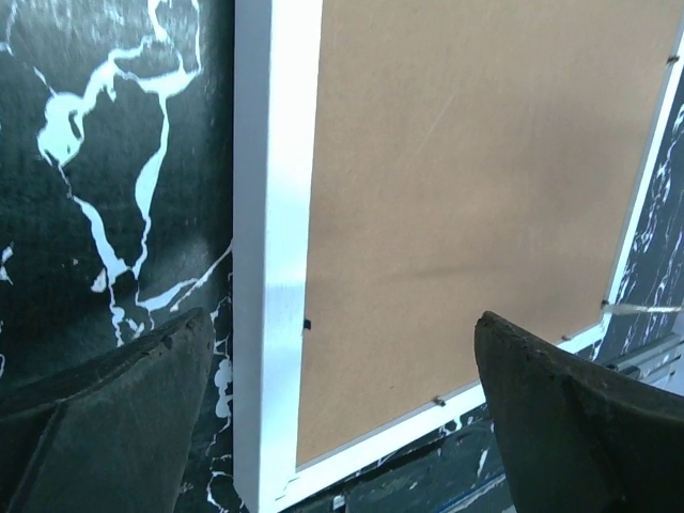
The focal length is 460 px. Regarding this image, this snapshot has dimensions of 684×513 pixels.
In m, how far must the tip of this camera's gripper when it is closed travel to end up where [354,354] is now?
0.07

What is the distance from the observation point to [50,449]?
0.07 meters

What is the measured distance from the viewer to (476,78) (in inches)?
8.15

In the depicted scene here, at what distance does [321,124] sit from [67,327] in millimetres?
109

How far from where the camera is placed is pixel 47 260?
14.3 cm

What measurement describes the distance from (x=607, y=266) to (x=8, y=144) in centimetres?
39.3

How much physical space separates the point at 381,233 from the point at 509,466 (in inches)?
4.28

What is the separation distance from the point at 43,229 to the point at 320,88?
99 millimetres

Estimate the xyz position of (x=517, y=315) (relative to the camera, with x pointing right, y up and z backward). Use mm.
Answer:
(114, -39, -297)

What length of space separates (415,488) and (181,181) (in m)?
0.28

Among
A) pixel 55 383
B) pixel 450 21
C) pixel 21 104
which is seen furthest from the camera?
pixel 450 21

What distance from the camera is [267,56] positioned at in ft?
0.47

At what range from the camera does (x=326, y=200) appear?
0.18 m

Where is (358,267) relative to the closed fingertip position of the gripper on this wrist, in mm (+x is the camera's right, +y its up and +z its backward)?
(7, 14, -48)

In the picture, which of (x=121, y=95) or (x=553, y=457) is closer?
(x=553, y=457)

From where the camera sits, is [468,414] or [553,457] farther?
[468,414]

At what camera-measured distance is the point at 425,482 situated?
0.34m

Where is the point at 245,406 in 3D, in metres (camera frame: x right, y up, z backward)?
(-0.040, -0.062, -0.190)

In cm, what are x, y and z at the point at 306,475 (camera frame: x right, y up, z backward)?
(-1.6, -9.9, -20.8)

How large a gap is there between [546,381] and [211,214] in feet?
0.41

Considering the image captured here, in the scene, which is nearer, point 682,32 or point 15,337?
point 15,337

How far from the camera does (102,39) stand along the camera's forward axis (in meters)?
0.13

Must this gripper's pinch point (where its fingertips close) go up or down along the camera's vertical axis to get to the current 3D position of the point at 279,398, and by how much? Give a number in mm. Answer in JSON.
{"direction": "down", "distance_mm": 37}

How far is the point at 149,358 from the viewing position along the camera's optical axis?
0.330 ft

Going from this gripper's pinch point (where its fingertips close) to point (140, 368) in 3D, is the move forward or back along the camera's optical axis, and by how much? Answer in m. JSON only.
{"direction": "back", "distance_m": 0.053}

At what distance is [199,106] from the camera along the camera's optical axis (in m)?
0.16

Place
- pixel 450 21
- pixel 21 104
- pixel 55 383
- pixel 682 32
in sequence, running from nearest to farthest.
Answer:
1. pixel 55 383
2. pixel 21 104
3. pixel 450 21
4. pixel 682 32
